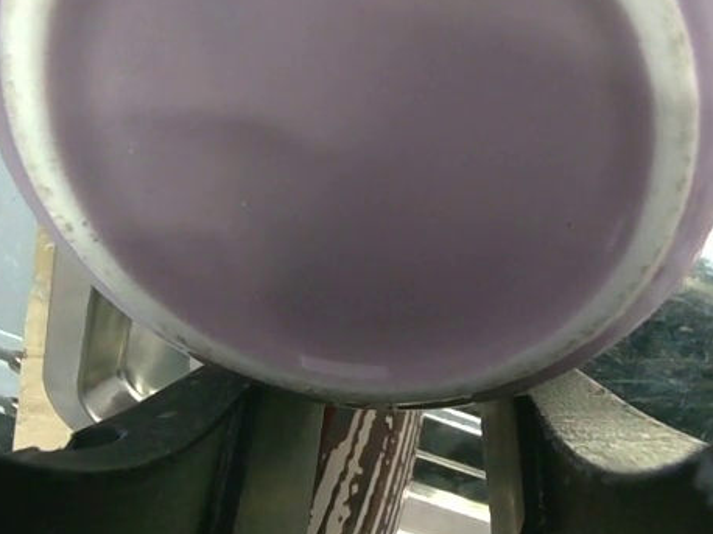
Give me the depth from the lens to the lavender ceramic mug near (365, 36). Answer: I'd estimate 2.6 inches.
